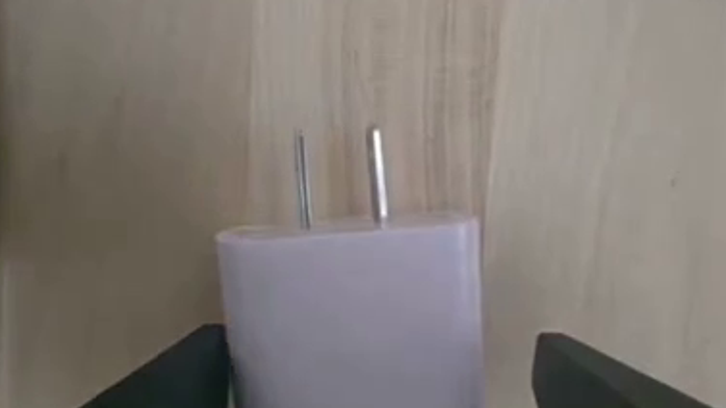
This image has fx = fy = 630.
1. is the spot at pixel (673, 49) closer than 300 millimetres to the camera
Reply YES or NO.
YES
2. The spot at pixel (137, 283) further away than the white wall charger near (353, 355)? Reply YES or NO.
YES
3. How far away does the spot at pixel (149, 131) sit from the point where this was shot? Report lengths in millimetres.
114 millimetres
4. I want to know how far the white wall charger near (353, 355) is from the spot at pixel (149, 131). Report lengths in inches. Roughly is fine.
2 inches
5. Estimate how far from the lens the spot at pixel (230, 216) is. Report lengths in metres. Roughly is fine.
0.12 metres
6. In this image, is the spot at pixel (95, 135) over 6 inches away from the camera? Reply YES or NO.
NO
